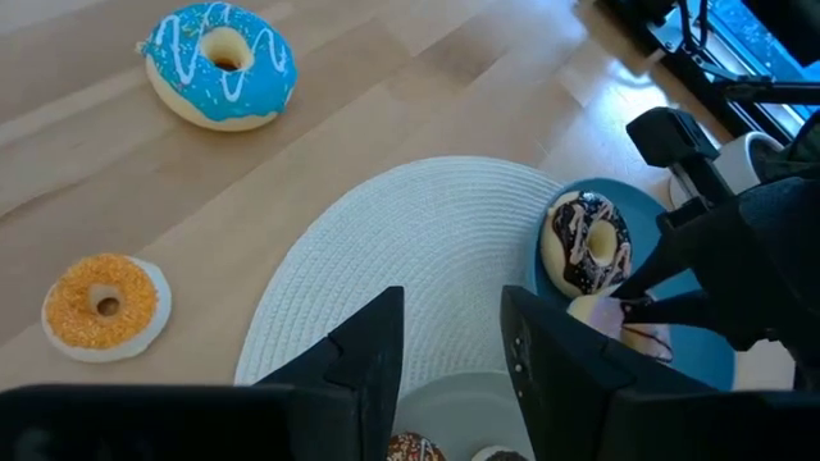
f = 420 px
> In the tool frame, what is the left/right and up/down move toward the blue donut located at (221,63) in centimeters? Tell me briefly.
That's 13.0 centimetres to the left and 6.8 centimetres up.
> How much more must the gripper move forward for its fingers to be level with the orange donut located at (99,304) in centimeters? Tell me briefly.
Something like 7.0 centimetres.
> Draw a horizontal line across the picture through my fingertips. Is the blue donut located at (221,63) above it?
Yes.
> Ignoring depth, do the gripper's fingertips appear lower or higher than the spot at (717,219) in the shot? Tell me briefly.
The gripper's fingertips are lower in the shot.
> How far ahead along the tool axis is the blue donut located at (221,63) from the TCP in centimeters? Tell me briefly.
I'd say 17.8 centimetres.
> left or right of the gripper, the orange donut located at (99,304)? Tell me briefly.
I'd say left.
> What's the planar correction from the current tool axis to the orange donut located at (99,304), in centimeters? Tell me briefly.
You'd move 15.6 centimetres to the left and 3.9 centimetres down.
